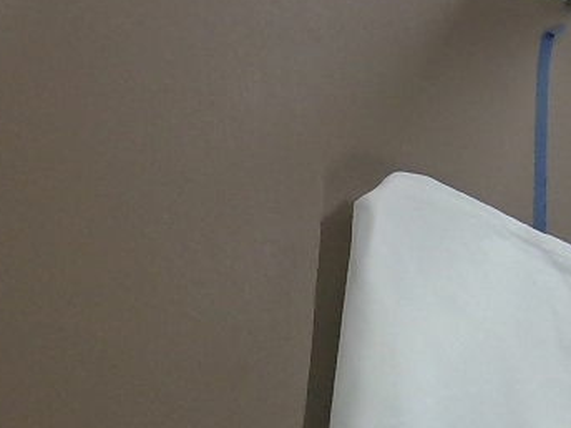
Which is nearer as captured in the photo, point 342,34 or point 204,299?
point 204,299

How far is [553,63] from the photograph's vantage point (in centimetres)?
49.5

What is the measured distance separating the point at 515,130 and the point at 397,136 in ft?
0.295

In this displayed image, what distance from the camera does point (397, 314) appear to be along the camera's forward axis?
1.235ft

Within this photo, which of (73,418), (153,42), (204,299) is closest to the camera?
(73,418)

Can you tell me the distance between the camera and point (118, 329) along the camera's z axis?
306 mm

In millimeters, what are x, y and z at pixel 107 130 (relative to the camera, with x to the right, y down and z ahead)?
(-76, -36, 330)

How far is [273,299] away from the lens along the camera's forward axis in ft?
1.134

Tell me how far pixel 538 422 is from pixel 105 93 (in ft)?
0.892

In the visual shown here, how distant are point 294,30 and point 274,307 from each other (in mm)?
146

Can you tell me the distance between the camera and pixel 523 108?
469 millimetres

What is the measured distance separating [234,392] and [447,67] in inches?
9.11

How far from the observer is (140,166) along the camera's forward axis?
0.333m

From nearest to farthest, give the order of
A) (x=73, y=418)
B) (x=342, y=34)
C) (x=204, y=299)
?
(x=73, y=418), (x=204, y=299), (x=342, y=34)

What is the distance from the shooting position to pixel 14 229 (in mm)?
298

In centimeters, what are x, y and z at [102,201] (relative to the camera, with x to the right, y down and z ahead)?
(-7.6, -0.5, 31.9)

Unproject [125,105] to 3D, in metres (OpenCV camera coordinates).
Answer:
(-0.070, -0.047, 0.338)

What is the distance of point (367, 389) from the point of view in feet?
1.164

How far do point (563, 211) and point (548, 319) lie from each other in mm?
71

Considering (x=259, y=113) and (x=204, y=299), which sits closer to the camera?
(x=204, y=299)

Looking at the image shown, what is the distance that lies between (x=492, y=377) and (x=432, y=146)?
0.126 metres

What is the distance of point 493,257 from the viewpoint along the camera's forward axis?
0.418 metres
